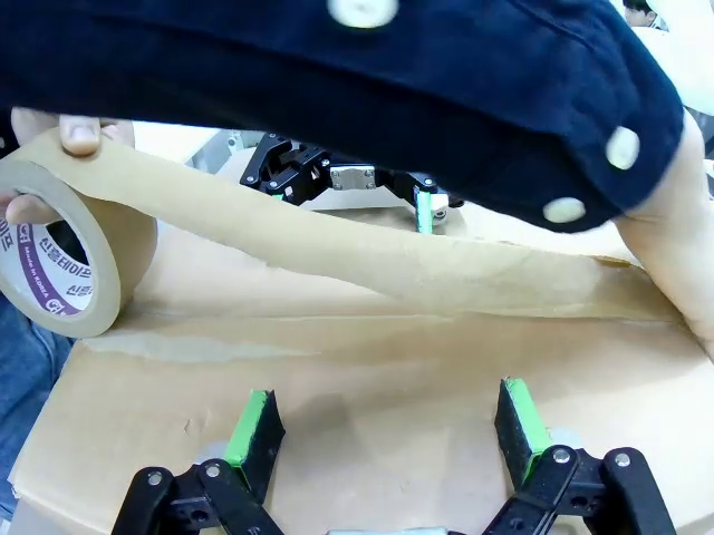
Distance (the cardboard lid at (368,369), the spot at pixel (199,495)):
107 millimetres
closer: the spot at pixel (161,493) or the cardboard lid at (368,369):
the spot at pixel (161,493)
the spot at pixel (44,464) camera distance:
146 millimetres
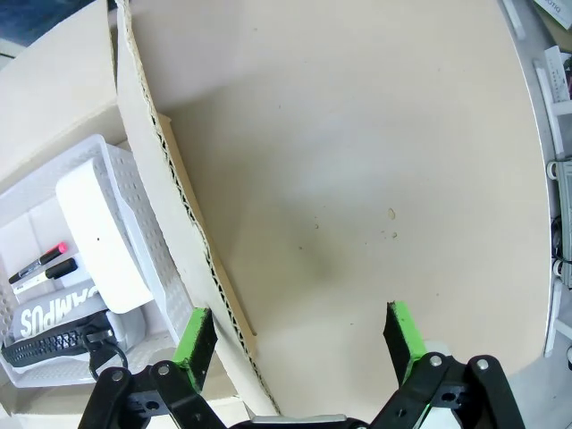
Distance (the spot at pixel (90,260), the spot at pixel (550,332)):
568 millimetres
closer: the spot at pixel (90,260) or the spot at pixel (260,244):
the spot at pixel (90,260)
the spot at pixel (550,332) camera distance:
338 millimetres
